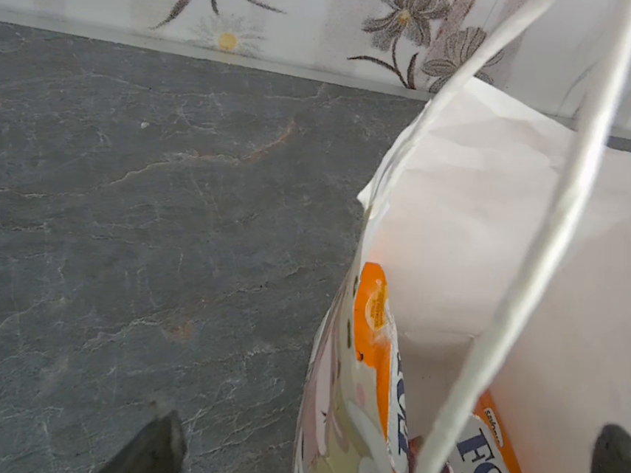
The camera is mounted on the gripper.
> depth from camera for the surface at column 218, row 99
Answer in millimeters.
494
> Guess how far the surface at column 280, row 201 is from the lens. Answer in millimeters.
455
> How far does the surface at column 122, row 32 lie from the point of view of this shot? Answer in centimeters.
51.7
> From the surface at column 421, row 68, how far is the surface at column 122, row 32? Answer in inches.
13.2
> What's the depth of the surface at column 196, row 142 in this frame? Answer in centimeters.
46.4
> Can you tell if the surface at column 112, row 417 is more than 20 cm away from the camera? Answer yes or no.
yes
